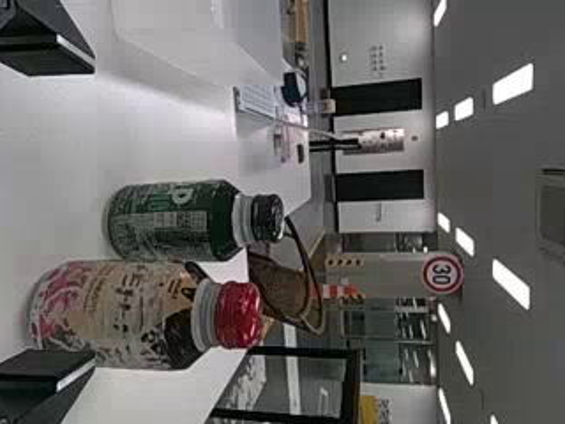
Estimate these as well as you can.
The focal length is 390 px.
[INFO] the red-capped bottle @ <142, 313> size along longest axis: 13 cm
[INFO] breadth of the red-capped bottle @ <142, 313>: 6 cm
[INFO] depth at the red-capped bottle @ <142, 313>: 20 cm
